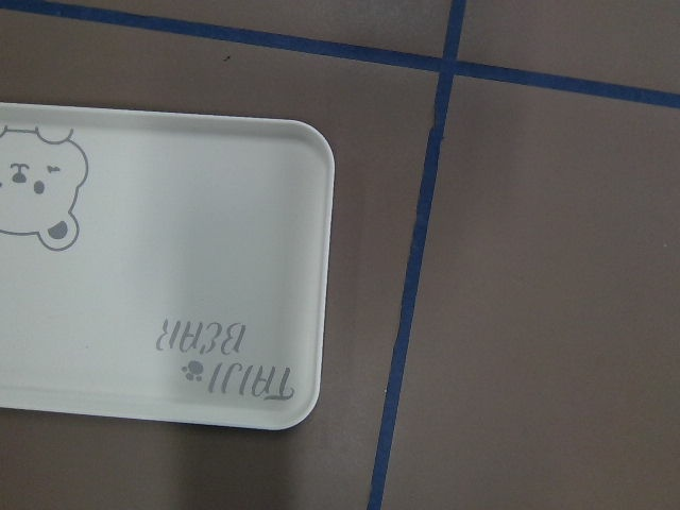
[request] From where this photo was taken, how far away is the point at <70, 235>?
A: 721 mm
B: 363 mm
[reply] B: 363 mm
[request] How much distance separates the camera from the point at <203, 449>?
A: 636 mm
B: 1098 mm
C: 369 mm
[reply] C: 369 mm
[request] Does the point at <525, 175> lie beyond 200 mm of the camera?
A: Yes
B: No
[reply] A: Yes
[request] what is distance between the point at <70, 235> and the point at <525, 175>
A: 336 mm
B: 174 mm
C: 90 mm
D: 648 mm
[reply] A: 336 mm
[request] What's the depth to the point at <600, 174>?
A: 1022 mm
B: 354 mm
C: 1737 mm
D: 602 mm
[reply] B: 354 mm
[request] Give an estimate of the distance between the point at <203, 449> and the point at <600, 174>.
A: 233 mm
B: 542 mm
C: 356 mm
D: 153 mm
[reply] C: 356 mm
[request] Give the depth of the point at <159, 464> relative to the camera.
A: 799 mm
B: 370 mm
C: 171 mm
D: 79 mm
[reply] B: 370 mm
